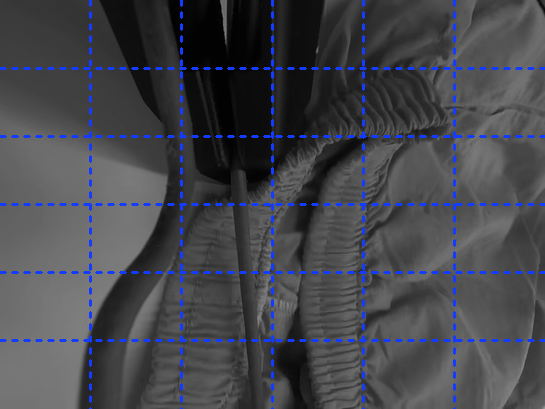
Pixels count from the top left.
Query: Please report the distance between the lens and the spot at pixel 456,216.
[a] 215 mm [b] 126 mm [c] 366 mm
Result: b
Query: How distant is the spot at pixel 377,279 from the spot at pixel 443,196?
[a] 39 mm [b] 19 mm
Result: a
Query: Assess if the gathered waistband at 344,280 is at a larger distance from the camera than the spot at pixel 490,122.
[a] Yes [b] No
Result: b
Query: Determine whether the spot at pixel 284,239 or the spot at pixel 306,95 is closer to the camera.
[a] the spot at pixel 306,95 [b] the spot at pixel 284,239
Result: a
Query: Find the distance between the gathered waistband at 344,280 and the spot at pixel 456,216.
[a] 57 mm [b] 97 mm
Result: a
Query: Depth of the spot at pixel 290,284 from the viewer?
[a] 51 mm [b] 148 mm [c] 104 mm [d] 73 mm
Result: c
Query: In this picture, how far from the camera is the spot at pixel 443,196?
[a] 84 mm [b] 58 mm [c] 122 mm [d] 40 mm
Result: c
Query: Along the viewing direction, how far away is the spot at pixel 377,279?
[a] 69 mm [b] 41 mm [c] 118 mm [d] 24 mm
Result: c
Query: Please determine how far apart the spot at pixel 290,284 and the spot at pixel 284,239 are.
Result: 14 mm.
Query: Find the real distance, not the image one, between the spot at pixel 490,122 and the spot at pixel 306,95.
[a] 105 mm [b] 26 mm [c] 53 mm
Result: a
